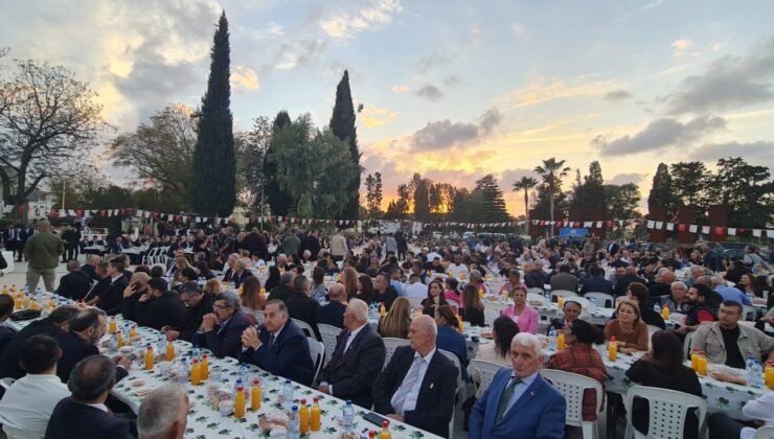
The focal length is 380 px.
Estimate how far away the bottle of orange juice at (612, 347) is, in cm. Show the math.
Opposite edges: (612, 336), (612, 361)
Actual size across the view ~ 27.8 cm
Size in the image = 361 - 336 = 25 px
Distance from the camera = focal length * actual size / size in the image = 380 * 27.8 / 25 = 422.6 cm
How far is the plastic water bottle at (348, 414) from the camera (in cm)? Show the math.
Opposite edges: (348, 400), (348, 431)
Actual size across the view ~ 21.2 cm
Size in the image = 431 - 400 = 31 px
Distance from the camera = focal length * actual size / size in the image = 380 * 21.2 / 31 = 259.9 cm
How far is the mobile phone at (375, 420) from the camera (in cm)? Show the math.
Opposite edges: (368, 412), (388, 422)
Actual size across the view ~ 16.3 cm
Size in the image = sqrt((388 - 368)**2 + (422 - 412)**2) = 22 px
Distance from the camera = focal length * actual size / size in the image = 380 * 16.3 / 22 = 281.5 cm
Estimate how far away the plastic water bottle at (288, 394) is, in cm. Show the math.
Opposite edges: (288, 379), (288, 408)
Actual size across the view ~ 22.2 cm
Size in the image = 408 - 379 = 29 px
Distance from the camera = focal length * actual size / size in the image = 380 * 22.2 / 29 = 290.9 cm
